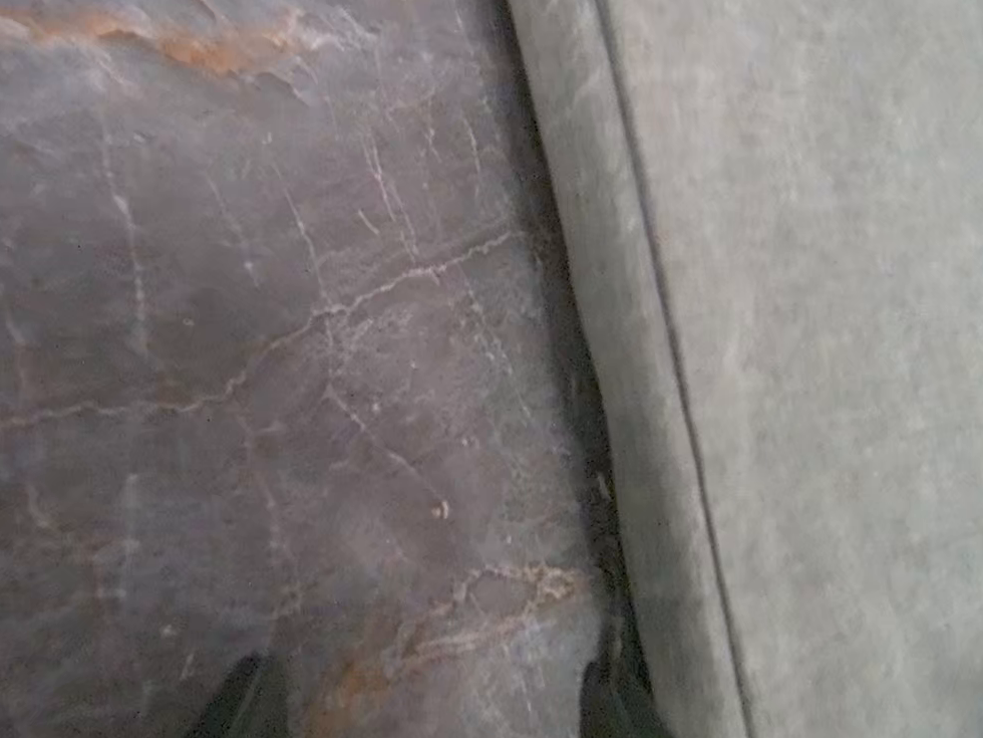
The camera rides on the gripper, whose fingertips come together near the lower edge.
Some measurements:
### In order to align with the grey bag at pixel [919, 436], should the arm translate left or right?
right

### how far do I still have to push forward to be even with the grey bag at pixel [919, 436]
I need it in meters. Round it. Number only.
0.06

